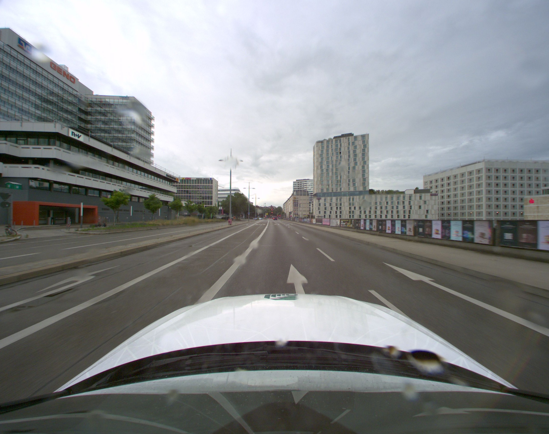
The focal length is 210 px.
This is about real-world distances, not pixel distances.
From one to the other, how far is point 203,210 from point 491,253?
2579 inches

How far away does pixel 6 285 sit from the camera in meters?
4.91

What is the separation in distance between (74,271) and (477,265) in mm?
11389

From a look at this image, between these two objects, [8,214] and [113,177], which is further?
[113,177]

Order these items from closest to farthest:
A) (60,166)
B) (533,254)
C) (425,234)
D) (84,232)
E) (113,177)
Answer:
(533,254) < (425,234) < (84,232) < (60,166) < (113,177)

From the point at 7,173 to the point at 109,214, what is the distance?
18.8 metres

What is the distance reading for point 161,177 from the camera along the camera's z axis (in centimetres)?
7275

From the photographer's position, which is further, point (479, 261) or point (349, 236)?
point (349, 236)

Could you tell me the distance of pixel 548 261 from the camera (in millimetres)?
5944

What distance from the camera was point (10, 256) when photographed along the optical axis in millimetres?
9004

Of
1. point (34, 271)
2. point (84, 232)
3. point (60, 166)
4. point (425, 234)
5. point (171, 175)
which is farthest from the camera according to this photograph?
point (171, 175)

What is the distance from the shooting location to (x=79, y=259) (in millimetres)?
6962

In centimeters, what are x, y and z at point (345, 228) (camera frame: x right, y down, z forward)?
(716, 129, 2187)

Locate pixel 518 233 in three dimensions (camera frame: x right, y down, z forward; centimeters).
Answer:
(779, 56, 667)

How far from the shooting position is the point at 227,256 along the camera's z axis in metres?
8.18

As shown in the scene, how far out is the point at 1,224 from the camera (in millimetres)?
30335

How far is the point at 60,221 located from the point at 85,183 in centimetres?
842

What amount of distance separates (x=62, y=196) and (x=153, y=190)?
1635 inches

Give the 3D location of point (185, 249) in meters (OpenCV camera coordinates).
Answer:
(-4.59, 1.64, 10.12)

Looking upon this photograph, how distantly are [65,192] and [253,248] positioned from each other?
166 feet

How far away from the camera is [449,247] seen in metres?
8.85

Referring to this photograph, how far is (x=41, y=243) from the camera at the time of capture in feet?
47.8

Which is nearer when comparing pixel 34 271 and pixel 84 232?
pixel 34 271
